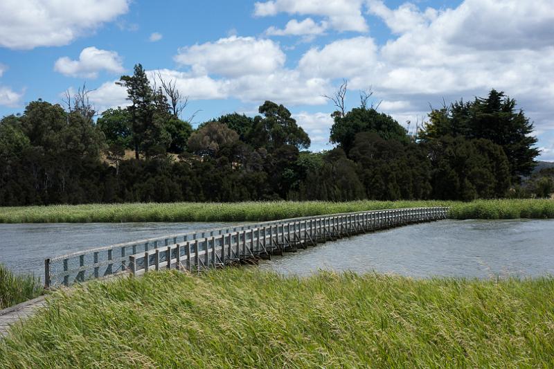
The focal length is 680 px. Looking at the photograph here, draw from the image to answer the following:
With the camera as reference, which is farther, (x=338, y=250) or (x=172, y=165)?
(x=172, y=165)

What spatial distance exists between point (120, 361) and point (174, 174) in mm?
65825

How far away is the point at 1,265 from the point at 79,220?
138ft

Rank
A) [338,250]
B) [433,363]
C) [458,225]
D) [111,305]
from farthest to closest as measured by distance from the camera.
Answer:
[458,225] → [338,250] → [111,305] → [433,363]

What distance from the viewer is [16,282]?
15.5 m

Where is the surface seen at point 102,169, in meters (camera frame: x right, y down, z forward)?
(-19.41, -1.70, 75.75)

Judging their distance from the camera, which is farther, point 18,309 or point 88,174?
point 88,174

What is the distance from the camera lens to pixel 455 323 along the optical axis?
10.4m

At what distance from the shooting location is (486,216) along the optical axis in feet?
181

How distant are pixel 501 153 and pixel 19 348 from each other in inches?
2856

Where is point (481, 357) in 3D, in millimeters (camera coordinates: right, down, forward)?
(2564, 2169, 8516)

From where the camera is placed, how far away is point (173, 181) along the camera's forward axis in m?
72.2

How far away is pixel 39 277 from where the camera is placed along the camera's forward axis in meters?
15.6

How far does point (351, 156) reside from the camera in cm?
7881

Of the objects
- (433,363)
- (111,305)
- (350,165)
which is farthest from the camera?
(350,165)

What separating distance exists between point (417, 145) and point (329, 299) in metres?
69.3

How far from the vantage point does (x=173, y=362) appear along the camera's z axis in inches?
345

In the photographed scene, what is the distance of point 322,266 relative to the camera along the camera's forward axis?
24.2 m

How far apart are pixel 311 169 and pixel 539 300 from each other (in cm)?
6267

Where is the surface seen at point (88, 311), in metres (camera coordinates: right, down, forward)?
(-3.11, 2.09, 11.22)

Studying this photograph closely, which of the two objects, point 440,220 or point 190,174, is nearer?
point 440,220

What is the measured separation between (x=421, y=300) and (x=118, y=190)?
63942 mm

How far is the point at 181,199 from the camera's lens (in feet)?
232
